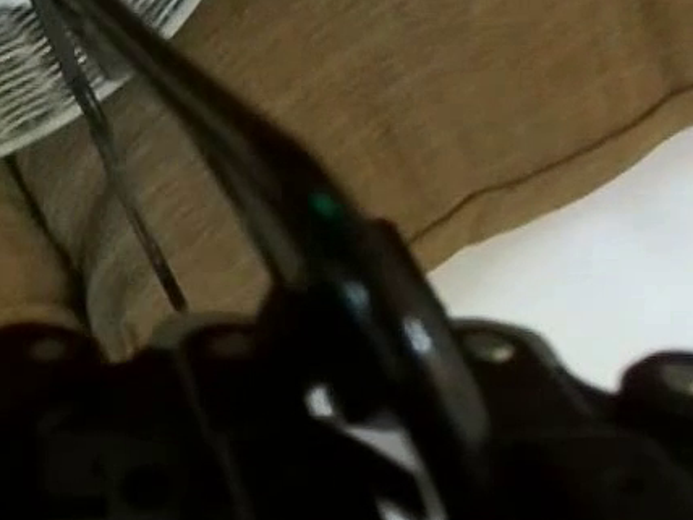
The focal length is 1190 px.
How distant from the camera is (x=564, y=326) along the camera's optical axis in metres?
0.945

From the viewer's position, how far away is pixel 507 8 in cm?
70.4

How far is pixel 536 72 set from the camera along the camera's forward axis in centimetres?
72.6

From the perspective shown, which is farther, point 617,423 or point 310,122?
point 310,122

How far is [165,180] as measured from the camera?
0.695 metres

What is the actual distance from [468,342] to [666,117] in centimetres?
70.1

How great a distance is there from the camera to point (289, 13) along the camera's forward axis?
68.0 centimetres

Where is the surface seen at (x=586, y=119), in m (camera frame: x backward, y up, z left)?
(-0.762, 0.087, -0.142)

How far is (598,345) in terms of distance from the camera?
0.944 meters

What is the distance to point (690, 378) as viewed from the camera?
0.130 meters

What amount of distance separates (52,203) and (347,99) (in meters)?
0.194

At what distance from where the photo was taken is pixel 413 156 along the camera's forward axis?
723 mm

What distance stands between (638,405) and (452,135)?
0.604 meters

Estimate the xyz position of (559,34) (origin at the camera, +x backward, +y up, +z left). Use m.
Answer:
(-0.721, 0.132, -0.120)

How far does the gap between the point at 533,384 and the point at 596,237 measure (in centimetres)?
83.9

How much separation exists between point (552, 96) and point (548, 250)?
0.756 ft

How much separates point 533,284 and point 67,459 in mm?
856

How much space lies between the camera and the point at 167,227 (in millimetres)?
699

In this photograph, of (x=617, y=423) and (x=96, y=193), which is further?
(x=96, y=193)

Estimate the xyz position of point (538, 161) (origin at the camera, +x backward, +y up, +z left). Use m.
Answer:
(-0.766, 0.062, -0.114)
